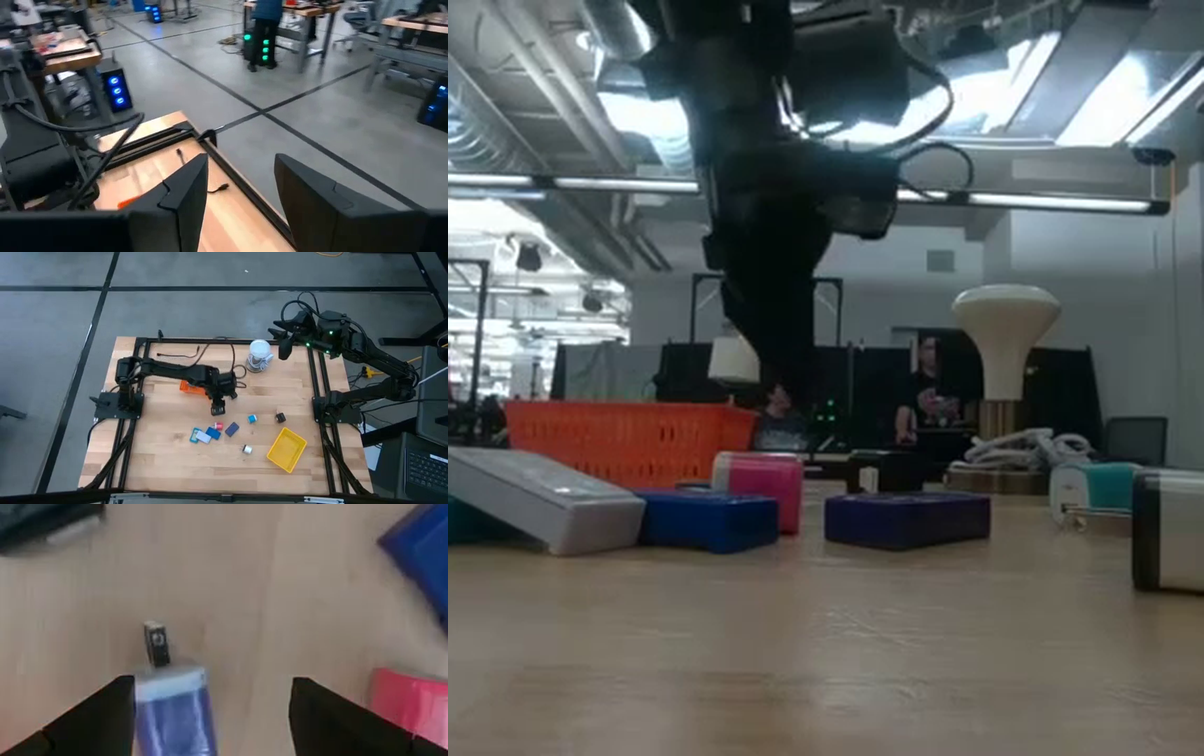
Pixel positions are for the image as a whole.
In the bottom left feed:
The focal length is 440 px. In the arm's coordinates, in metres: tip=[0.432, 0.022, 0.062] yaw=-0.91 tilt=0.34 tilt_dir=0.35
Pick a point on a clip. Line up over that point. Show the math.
Clip: at (158, 646)
Where the gripper would land: (189, 674)
Offset right in the image ~ -0.008 m
Offset up in the image ~ 0.008 m
Image right, in the arm's axes = (cos(yaw), sin(yaw)) = (cos(-0.91), sin(-0.91)) = (0.614, -0.790)
Image up, in the arm's axes = (-sin(yaw), cos(yaw)) = (0.790, 0.614)
Move = offset right * image right + offset up * image up = -0.008 * (0.614, -0.790) + 0.008 * (0.790, 0.614) = (0.001, 0.011) m
Goal = tip + move = (0.432, 0.022) + (0.001, 0.011) = (0.433, 0.033) m
Length of the move = sqrt(0.001**2 + 0.011**2) = 0.011 m
Lined up before moving (within 0.02 m)? 0.011 < 0.02, so yes
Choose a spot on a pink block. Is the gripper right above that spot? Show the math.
Pink block: at (418, 714)
Where the gripper would land: (189, 674)
Offset right in the image ~ 0.086 m
Offset up in the image ~ -0.018 m
Image right, in the arm's axes = (cos(yaw), sin(yaw)) = (cos(-0.91), sin(-0.91)) = (0.614, -0.790)
Image up, in the arm's axes = (-sin(yaw), cos(yaw)) = (0.790, 0.614)
Move = offset right * image right + offset up * image up = 0.086 * (0.614, -0.790) + (-0.018) * (0.790, 0.614) = (0.039, -0.079) m
Goal = tip + move = (0.432, 0.022) + (0.039, -0.079) = (0.471, -0.057) m
Length of the move = sqrt(0.039**2 + (-0.079)**2) = 0.088 m
Lined up (within 0.02 m)? 0.088 >= 0.02, so no
